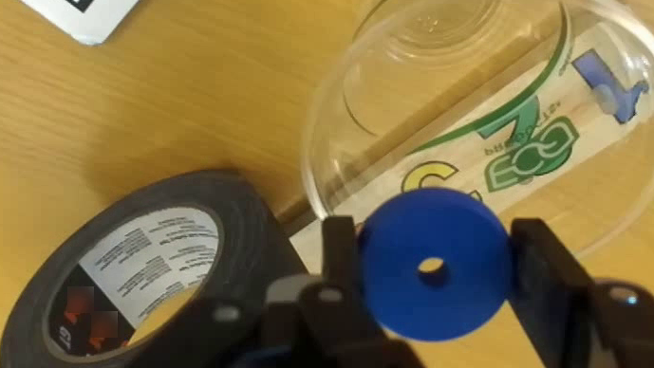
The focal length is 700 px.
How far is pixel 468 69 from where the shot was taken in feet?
0.947

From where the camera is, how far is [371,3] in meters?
0.270

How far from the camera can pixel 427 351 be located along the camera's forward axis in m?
0.409

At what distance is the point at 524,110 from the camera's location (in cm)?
29.3

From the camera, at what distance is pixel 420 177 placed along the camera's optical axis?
0.311 metres

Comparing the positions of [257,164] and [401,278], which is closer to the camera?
[401,278]

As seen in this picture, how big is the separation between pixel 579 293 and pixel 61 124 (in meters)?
0.244

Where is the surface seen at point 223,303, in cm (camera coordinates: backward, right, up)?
(-11.9, -1.8, -2.0)

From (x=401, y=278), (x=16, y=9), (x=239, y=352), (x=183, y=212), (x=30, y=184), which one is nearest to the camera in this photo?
(x=239, y=352)

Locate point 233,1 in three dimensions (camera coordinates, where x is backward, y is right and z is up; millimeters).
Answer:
(-269, -37, 71)

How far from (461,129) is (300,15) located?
0.086 metres

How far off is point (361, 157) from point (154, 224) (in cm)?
9.9

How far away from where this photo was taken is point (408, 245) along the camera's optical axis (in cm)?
16.1

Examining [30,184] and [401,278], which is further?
[30,184]

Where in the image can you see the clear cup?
(396, 36)

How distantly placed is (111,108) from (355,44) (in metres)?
0.110

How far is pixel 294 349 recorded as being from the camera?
4.68 inches

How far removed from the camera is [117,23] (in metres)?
0.268

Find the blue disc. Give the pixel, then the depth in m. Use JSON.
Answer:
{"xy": [434, 223], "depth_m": 0.159}
